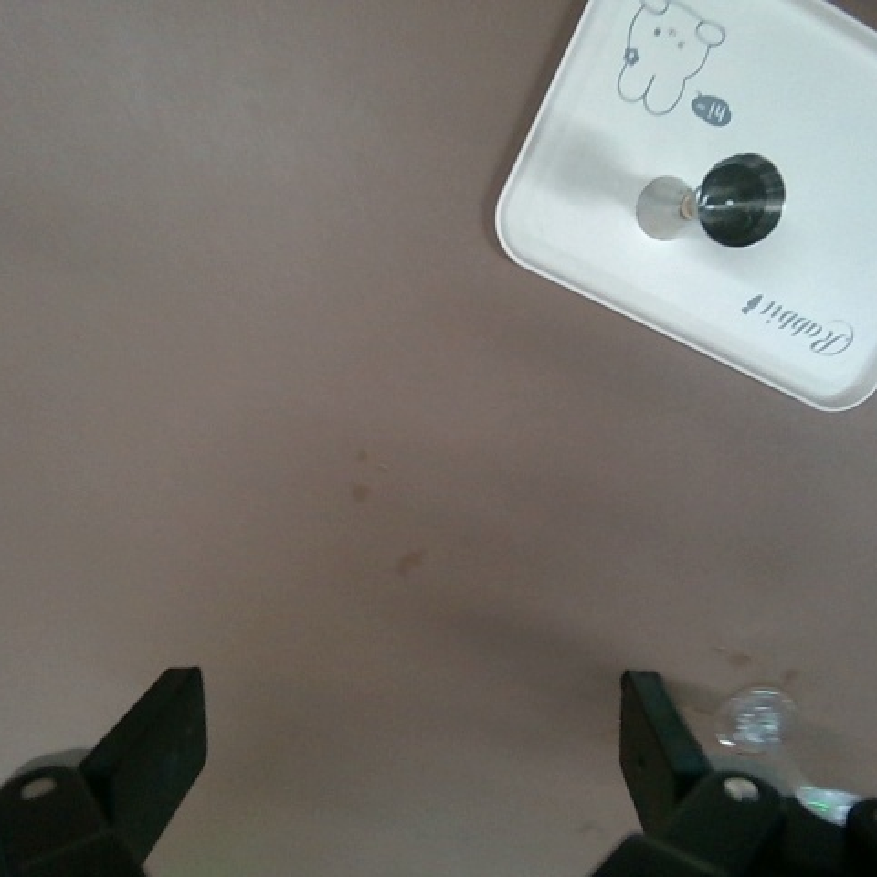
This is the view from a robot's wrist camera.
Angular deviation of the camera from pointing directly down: 18°
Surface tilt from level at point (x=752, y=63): 0°
